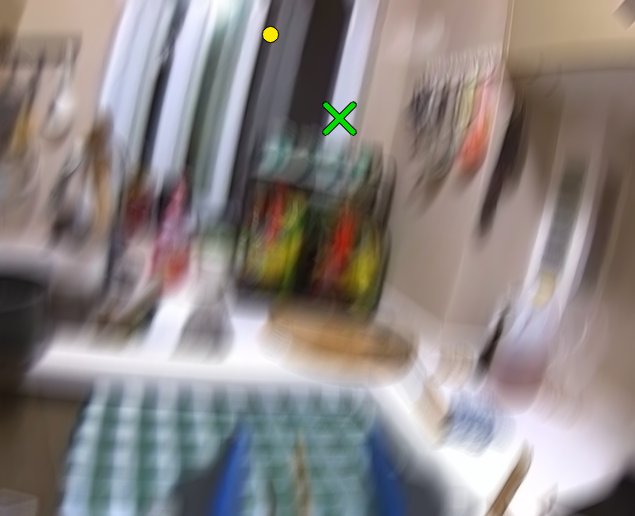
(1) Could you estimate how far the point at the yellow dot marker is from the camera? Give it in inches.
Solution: Its depth is about 47.5 inches.
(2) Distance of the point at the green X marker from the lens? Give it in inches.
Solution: It's 51.6 inches away.
